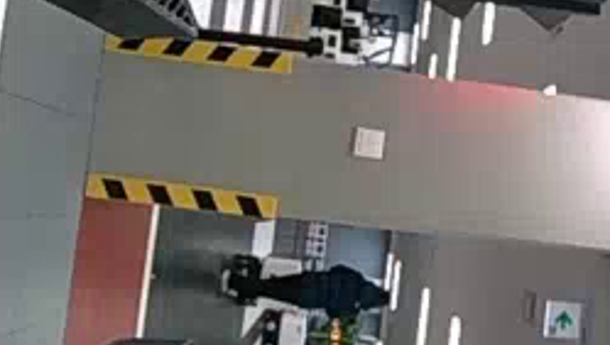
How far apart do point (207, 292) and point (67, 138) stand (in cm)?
284.8

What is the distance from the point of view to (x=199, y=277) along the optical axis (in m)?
4.488

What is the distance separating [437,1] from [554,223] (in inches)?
43.32

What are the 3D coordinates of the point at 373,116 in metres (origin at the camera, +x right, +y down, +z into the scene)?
(0.303, -0.245, 2.305)

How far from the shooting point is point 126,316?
305.9cm

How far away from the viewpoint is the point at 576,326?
3023 mm

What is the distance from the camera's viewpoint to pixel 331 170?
229.6 centimetres

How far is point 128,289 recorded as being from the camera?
3.070 m

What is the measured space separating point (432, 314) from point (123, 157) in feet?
21.512

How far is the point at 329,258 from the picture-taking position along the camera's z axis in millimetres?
12264

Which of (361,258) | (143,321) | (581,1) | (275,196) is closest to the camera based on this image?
(581,1)

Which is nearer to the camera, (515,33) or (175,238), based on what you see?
(175,238)

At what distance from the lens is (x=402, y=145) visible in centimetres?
228.1

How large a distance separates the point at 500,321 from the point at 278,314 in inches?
199.66

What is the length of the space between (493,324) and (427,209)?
3284 millimetres

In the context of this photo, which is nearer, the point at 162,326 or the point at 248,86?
the point at 248,86

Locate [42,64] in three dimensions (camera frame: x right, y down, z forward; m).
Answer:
(-0.892, -0.372, 2.005)

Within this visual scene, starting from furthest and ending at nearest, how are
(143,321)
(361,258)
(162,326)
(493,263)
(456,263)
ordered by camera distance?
(361,258) > (456,263) > (493,263) > (162,326) > (143,321)

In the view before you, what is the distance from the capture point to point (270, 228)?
856.4 centimetres

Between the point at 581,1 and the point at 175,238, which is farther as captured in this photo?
the point at 175,238

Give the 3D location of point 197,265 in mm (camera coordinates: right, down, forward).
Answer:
(-838, 747, 4392)

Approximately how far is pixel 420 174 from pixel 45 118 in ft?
4.716

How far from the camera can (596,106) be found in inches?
87.65
